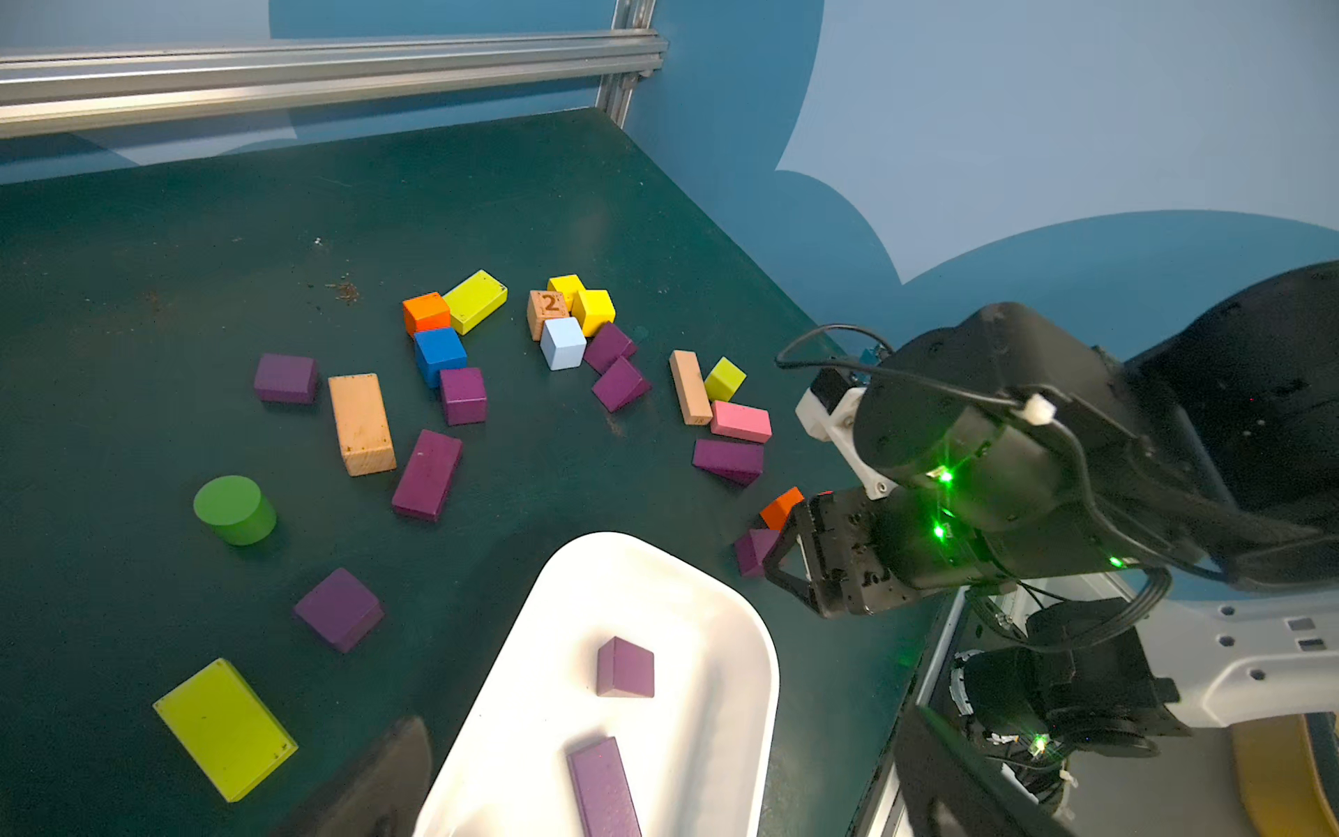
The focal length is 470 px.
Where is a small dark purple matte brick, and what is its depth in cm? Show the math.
Location: (607, 809)
Edges: (577, 799), (628, 786)
Span in pixels = sqrt((628 - 577)**2 + (799 - 786)**2) = 53 px
Real span ~ 3.0 cm
Depth = focal length * real span / span in pixels = 470 * 3.0 / 53 = 26.6 cm
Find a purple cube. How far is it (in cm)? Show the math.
Location: (341, 608)
Edges: (316, 586), (365, 634)
Span in pixels = sqrt((365 - 316)**2 + (634 - 586)**2) = 69 px
Real span ~ 3.6 cm
Depth = focal length * real span / span in pixels = 470 * 3.6 / 69 = 24.5 cm
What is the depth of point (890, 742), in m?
0.377
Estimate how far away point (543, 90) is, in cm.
58.2
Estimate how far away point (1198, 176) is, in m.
0.379
